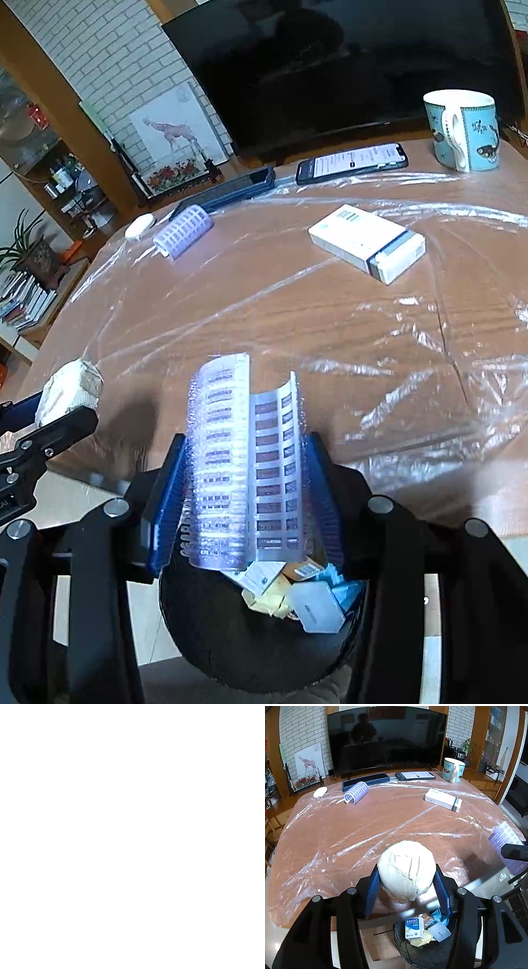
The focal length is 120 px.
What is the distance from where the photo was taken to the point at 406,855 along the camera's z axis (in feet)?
0.36

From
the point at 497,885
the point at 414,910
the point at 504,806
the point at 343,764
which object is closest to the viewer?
the point at 414,910

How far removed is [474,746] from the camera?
1295 mm

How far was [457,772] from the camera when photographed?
369 millimetres

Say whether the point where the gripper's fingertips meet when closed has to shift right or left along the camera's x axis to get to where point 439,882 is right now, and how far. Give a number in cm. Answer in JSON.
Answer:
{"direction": "right", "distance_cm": 2.3}

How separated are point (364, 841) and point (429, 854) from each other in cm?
14.8

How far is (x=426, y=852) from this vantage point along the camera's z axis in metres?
0.11

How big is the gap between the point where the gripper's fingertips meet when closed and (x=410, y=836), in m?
0.11

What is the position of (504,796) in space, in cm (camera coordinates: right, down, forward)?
(212.2, -82.8, 168.5)

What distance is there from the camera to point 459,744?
1389 mm

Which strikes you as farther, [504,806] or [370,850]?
[504,806]

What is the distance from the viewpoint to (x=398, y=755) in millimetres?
1125

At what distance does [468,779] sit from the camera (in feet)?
4.44

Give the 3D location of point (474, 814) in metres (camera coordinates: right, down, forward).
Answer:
(0.209, -0.063, 0.283)

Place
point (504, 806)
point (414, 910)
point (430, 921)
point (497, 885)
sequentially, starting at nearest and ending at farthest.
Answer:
point (414, 910)
point (497, 885)
point (430, 921)
point (504, 806)

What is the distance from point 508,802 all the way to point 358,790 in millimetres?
3229

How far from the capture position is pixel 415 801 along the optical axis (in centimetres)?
31.2

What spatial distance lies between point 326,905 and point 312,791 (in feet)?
1.59

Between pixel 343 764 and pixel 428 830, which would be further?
pixel 343 764

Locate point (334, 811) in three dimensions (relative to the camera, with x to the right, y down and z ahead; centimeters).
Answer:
(-16.3, -6.8, 29.1)

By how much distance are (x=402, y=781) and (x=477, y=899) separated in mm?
400

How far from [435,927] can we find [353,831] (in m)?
0.39

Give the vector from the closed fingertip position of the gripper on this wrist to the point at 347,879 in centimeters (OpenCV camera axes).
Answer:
(-8.8, 2.9, 4.8)

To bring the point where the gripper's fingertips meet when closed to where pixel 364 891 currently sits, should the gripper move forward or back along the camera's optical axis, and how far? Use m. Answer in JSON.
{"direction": "back", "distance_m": 0.050}

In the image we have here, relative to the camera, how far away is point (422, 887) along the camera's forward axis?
9.3 centimetres

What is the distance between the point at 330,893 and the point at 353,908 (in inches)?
5.08

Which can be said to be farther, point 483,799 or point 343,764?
point 343,764
